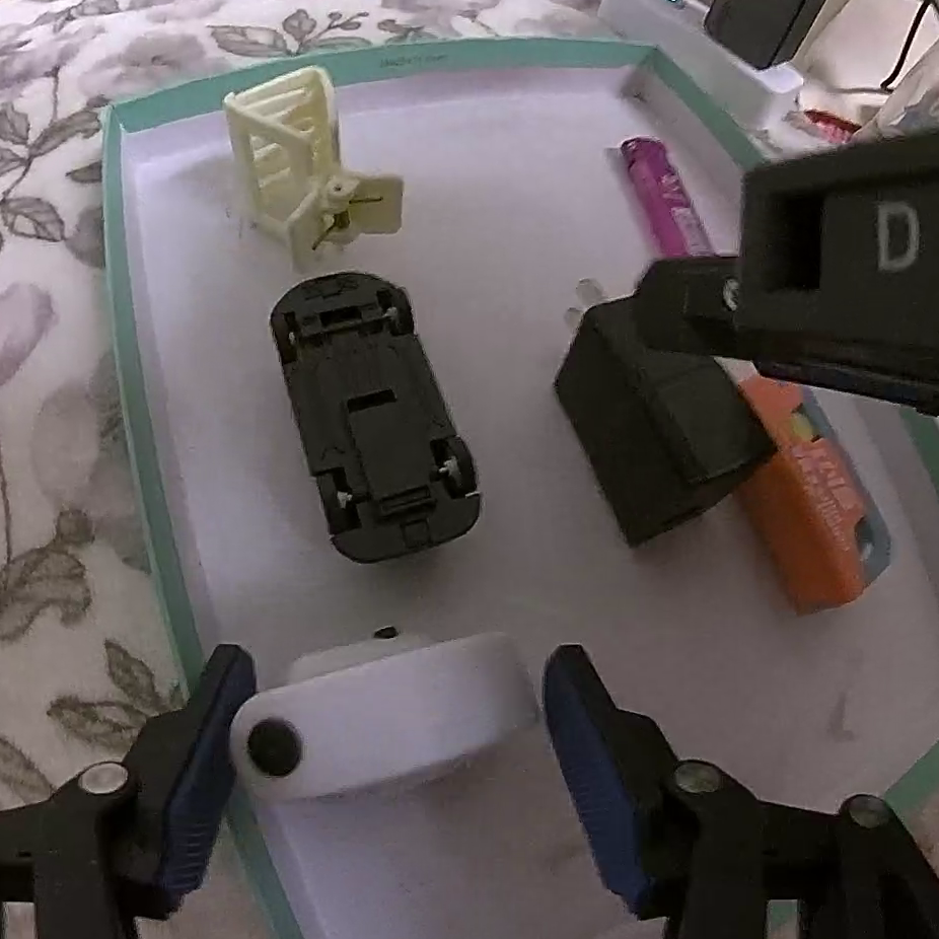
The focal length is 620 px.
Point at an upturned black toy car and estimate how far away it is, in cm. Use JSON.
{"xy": [373, 432], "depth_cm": 13.4}
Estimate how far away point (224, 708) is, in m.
0.10
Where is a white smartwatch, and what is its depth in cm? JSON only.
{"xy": [388, 736], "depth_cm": 9.5}
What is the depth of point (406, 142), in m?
0.20
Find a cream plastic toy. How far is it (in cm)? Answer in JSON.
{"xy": [297, 148], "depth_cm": 13.8}
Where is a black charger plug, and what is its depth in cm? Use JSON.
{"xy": [662, 422], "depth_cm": 12.4}
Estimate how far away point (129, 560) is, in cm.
15.1
